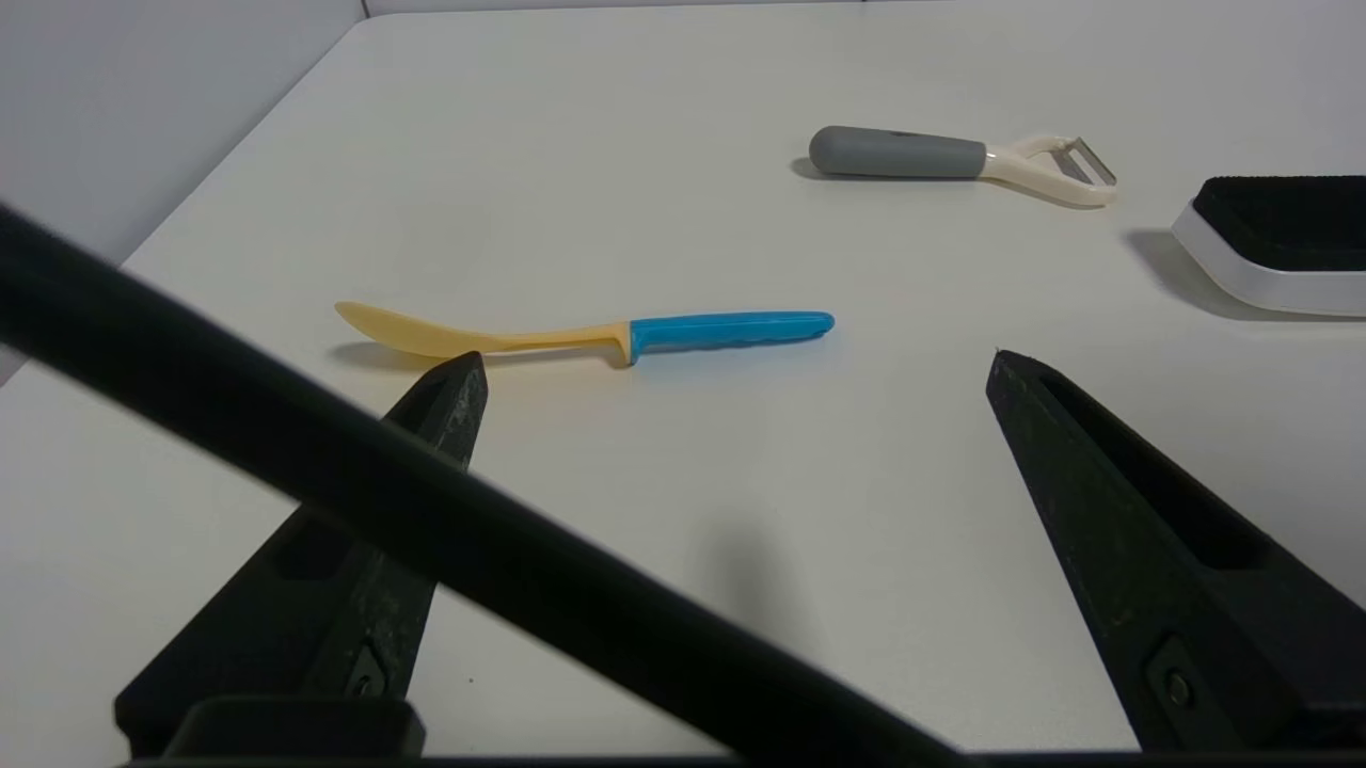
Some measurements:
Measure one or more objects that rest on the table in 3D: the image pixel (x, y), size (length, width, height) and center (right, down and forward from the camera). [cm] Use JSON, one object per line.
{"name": "yellow and blue spoon", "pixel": [412, 335], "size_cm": [17.4, 1.4, 2.0], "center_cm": [-3.3, -1.6, 24.9]}

